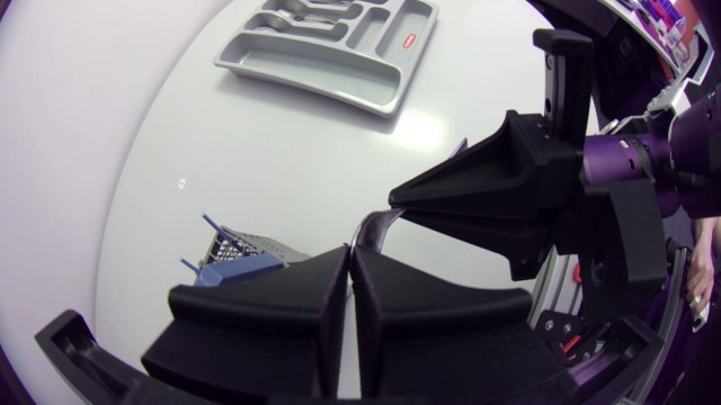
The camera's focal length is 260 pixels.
**Estimate how far from the lens the spot at pixel (340,386) is.
(A) 16.5 centimetres
(B) 28.2 centimetres**
B

**Which is farther from the spot the photo was taken from, the spot at pixel (482,59) or the spot at pixel (473,230)?
(A) the spot at pixel (482,59)
(B) the spot at pixel (473,230)**
A

**How far do you reckon the spot at pixel (153,102) is from the spot at pixel (320,227)?
(A) 32.7 centimetres
(B) 55.5 centimetres**
B

